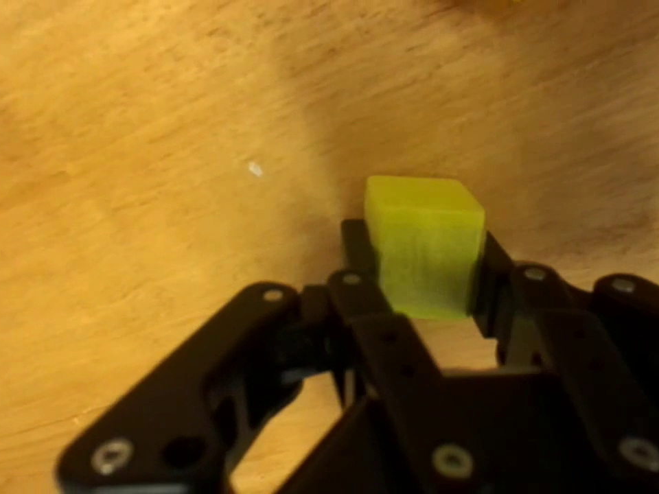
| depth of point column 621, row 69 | 144 mm |
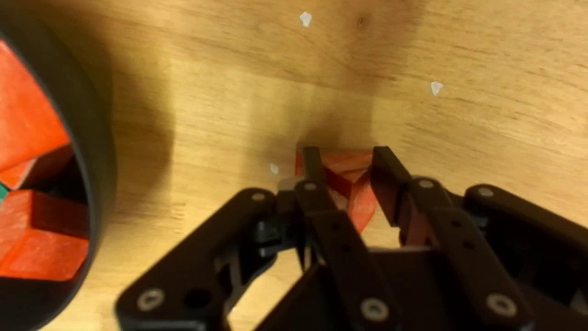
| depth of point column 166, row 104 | 179 mm |
